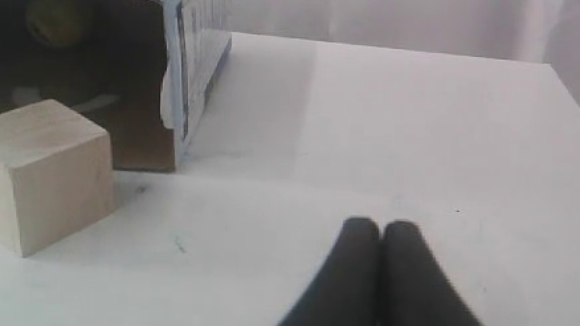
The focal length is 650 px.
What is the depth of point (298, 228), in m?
0.434
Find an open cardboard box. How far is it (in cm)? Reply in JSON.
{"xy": [200, 39], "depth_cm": 51.5}
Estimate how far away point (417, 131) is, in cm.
57.5
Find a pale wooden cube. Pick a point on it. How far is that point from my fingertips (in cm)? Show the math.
Where the fingertips would meet: at (378, 268), depth: about 12.0 cm
Pale wooden cube: at (33, 171), depth: about 36.6 cm
Forward = object depth - fingertip depth = 36.6 - 12.0 = 24.6 cm
Right of the fingertips: about -19.3 cm
Down from the fingertips: about 1.1 cm
Total distance = sqrt(forward^2 + right^2 + down^2) = sqrt(24.6^2 + (-19.3)^2 + 1.1^2) = 31.3 cm
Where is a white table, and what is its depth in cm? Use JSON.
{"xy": [435, 123], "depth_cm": 59.1}
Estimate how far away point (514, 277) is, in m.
0.412
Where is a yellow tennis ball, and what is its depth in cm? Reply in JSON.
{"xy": [50, 19], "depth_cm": 60.5}
